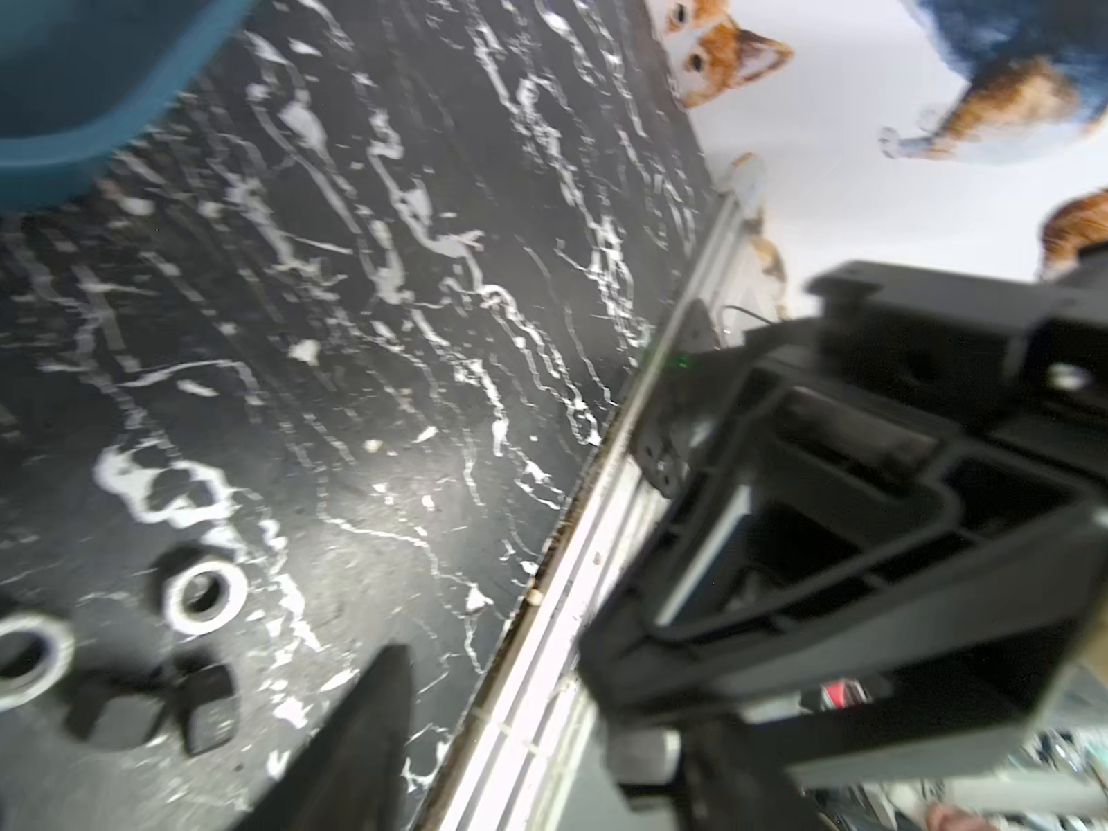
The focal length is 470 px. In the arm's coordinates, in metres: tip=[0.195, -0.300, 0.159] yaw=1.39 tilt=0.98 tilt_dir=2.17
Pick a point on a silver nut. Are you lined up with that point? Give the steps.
Silver nut: pixel (205, 590)
Where the gripper would land if lowered vertically: (540, 668)
Error right in the image ≈ -0.027 m
Error up in the image ≈ -0.001 m
Image right, in the arm's axes = (cos(yaw), sin(yaw)) = (cos(1.39), sin(1.39)) = (0.180, 0.984)
Image up, in the arm's axes = (-sin(yaw), cos(yaw)) = (-0.984, 0.180)
Move = error right × image right + error up × image up = -0.027 × (0.180, 0.984) + (-0.001) × (-0.984, 0.180) = (-0.004, -0.027) m
New position = tip + move = (0.195, -0.300) + (-0.004, -0.027) = (0.191, -0.327) m
Distance to move = √((-0.004)² + (-0.027)²) = 0.027 m
Lined up (within 0.02 m)? 0.027 ≥ 0.02, so no
